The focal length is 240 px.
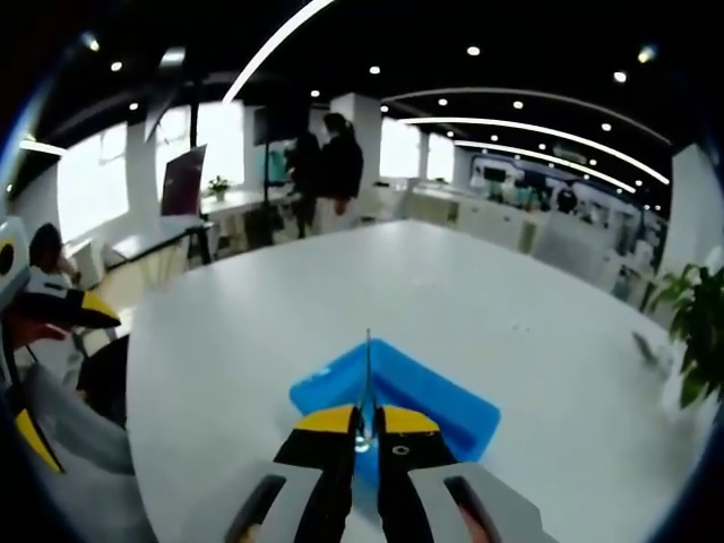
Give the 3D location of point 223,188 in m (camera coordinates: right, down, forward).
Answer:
(-1.761, -1.236, 2.409)

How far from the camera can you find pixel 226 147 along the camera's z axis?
2.98 m

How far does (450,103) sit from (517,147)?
1955mm

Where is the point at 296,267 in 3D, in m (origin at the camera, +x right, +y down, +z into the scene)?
(-0.172, -0.051, 0.584)

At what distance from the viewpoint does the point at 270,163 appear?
146.6 cm

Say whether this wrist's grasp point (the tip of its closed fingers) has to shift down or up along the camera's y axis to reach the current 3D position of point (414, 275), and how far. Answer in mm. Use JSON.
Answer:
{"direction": "up", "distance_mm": 92}

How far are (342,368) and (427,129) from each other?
19.307 feet

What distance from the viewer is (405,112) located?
3.90m

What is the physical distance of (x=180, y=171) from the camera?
55.2 centimetres

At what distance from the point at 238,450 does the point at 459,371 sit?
0.962 feet

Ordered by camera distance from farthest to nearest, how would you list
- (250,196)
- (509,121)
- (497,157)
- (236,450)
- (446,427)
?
1. (497,157)
2. (509,121)
3. (250,196)
4. (446,427)
5. (236,450)

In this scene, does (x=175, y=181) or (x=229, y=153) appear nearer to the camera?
(x=175, y=181)

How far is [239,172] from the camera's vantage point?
334.6 centimetres

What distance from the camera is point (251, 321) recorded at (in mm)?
377

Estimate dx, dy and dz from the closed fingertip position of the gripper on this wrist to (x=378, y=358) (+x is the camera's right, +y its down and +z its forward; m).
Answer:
(0.011, 0.021, 0.150)

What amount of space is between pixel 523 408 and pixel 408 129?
5496mm

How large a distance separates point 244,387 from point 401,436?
25.7 cm

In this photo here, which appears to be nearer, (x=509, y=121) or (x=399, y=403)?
(x=399, y=403)

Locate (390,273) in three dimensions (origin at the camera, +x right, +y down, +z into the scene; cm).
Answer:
(6.1, -3.5, 57.5)

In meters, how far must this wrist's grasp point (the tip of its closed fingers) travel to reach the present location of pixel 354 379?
0.15

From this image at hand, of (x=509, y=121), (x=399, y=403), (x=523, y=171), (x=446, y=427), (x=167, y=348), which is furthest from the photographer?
(x=523, y=171)

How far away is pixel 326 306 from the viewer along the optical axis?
1.433 ft

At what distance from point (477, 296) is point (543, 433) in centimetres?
34.0

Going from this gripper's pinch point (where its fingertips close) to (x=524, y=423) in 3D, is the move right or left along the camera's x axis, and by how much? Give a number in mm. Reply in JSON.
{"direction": "right", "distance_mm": 191}

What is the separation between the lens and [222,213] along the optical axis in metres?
1.67

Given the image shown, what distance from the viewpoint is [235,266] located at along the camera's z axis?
583 mm
